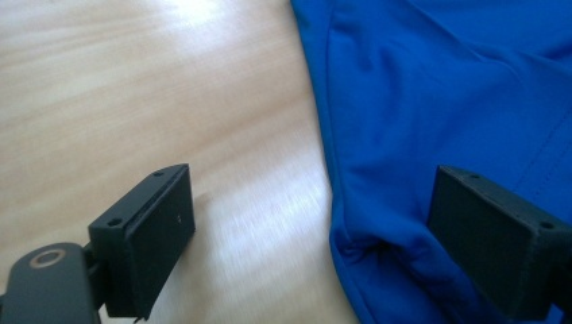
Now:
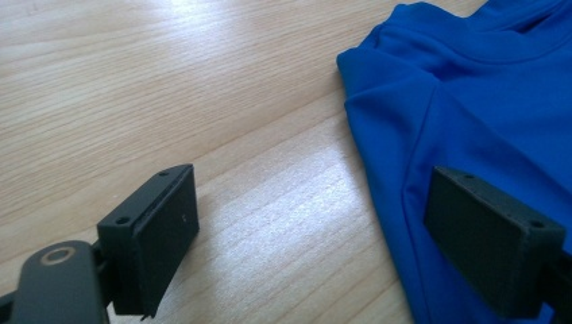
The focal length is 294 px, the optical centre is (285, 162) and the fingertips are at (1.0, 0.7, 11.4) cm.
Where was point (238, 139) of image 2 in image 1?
[236, 132]
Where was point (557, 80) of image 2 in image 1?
out of view
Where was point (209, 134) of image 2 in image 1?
[209, 127]
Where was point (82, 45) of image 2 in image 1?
[104, 30]
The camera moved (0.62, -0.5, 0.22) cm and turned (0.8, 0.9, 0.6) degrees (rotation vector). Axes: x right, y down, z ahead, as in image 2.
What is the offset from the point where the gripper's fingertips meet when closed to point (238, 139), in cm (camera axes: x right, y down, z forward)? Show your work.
In image 1: (236, 132)
Lens distortion: small
Corrected for the turn = (236, 132) rotated by (-0.8, -0.9, -0.6) degrees = (231, 137)
Disparity in x = 231 − 238 = -7 px, too small to triangulate
Depth by eye ≈ 12.0 cm
Right of the camera = (x − centre x) × depth ÷ focal length = (238 − 285) × 12.0 ÷ 294 = -1.9 cm
Down from the camera = (y − centre y) × depth ÷ focal length = (139 − 162) × 12.0 ÷ 294 = -0.9 cm
From the fingertips = (right, down, depth) − fingertips = (-1.9, -0.9, 12.0) − (1.0, 0.7, 11.4) = (-2.9, -1.6, 0.6) cm
Between the fingers? maybe
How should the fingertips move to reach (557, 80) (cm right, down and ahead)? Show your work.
In image 1: out of view, so can't triangulate
Depth by eye ≈ 12.7 cm
Right of the camera ≈ 11.9 cm
Down from the camera ≈ -3.6 cm
From the fingertips = (right, down, depth) − fingertips = (11.9, -3.6, 12.7) − (1.0, 0.7, 11.4) = (10.9, -4.3, 1.3) cm
Between the fingers? no
